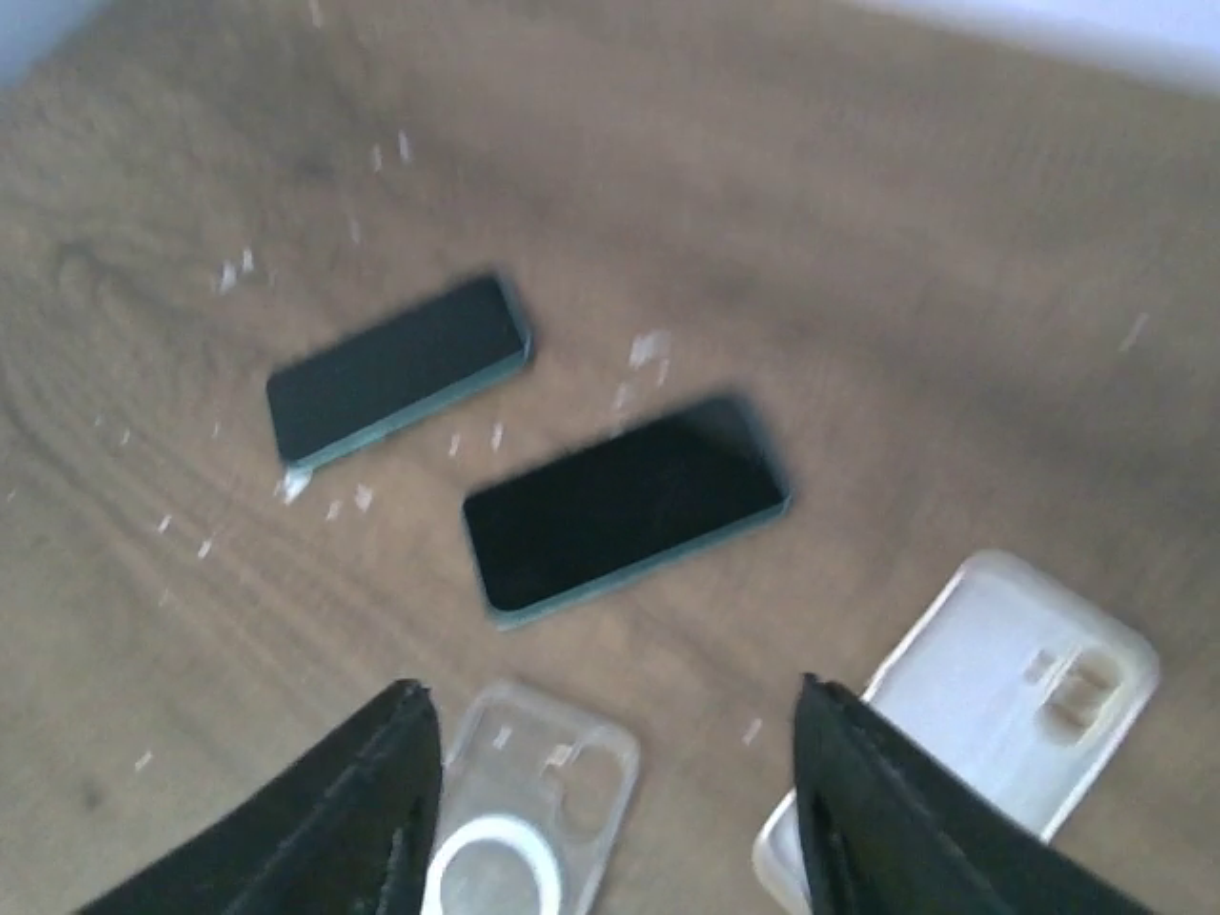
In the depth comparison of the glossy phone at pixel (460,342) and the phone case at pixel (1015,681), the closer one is the phone case.
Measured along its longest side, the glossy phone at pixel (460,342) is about 5.8 inches.
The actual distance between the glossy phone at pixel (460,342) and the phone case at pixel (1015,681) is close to 11.9 inches.
